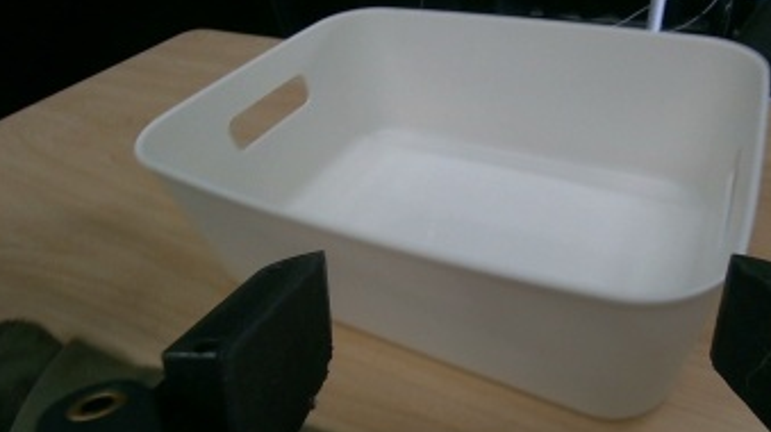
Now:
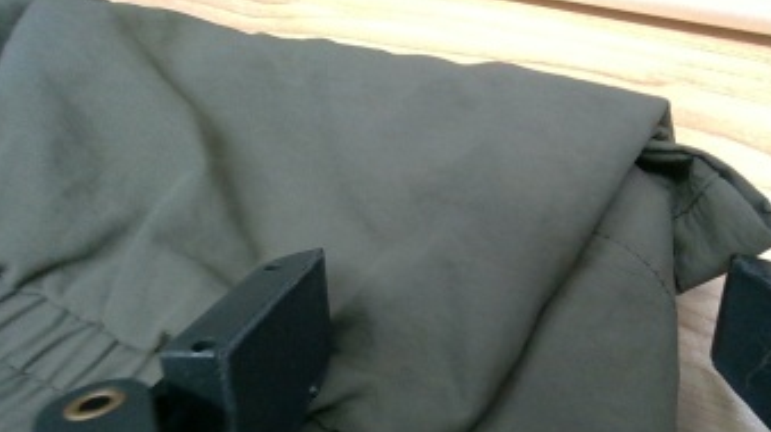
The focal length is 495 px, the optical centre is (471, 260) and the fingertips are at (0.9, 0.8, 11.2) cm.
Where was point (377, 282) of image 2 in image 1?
out of view
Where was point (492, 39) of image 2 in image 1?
[380, 386]
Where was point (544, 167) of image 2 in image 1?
out of view
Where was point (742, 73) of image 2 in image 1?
out of view
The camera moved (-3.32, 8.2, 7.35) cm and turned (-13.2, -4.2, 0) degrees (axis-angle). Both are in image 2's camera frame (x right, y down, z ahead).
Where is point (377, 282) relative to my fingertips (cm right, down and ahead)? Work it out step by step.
Same point in image 1: out of view, so can't triangulate
Estimated depth ≈ 10.1 cm
Right of the camera = (x − centre x) × depth ÷ focal length = (377 − 471) × 10.1 ÷ 495 = -1.9 cm
Down from the camera = (y − centre y) × depth ÷ focal length = (282 − 260) × 10.1 ÷ 495 = 0.4 cm
From the fingertips = (right, down, depth) − fingertips = (-1.9, 0.4, 10.1) − (0.9, 0.8, 11.2) = (-2.8, -0.4, -1.1) cm
Between the fingers? maybe
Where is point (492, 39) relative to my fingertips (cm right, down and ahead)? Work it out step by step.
Same point in image 1: (380, 386)
Lens distortion: small
Without the rotation = (380, 386) rotated by (13.2, 4.2, 0) degrees = (419, 269)
Disparity in y = 269 − 39 = 230 px
Pixels from centre = 269 − 260 = 9 px
Depth = (focal length × move down − pixels from centre × move ahead) ÷ disparity = (495 × 8.2 − 9 × 7.35) ÷ 230 = (4059 − 66.15) ÷ 230 = 3992.85 ÷ 230 = 17.4 cm
Right of the camera = (x − centre x) × depth ÷ focal length = (492 − 471) × 17.4 ÷ 495 = 0.7 cm
Down from the camera = (y − centre y) × depth ÷ focal length = (39 − 260) × 17.4 ÷ 495 = -7.8 cm
From the fingertips = (right, down, depth) − fingertips = (0.7, -7.8, 17.4) − (0.9, 0.8, 11.2) = (-0.2, -8.6, 6.2) cm
Between the fingers? no
